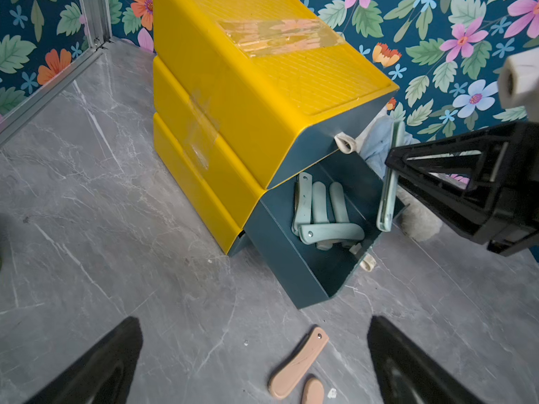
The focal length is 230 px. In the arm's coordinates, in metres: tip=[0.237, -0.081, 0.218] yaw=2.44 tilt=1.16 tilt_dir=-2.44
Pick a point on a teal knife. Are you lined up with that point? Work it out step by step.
Teal knife: at (387, 187)
Where the gripper would land if lowered straight down: (191, 367)
Gap right in the picture ≈ 0.134 m
Gap up in the picture ≈ 0.121 m
Picture right, in the arm's axes = (cos(yaw), sin(yaw)) = (cos(2.44), sin(2.44)) = (-0.764, 0.645)
Picture up, in the arm's axes = (-sin(yaw), cos(yaw)) = (-0.645, -0.764)
Move = gap right * picture right + gap up * picture up = 0.134 * (-0.764, 0.645) + 0.121 * (-0.645, -0.764) = (-0.180, -0.006) m
Goal = tip + move = (0.237, -0.081) + (-0.180, -0.006) = (0.057, -0.087) m
Length of the move = sqrt((-0.180)^2 + (-0.006)^2) = 0.180 m
Lined up (within 0.02 m)? 0.180 >= 0.02, so no
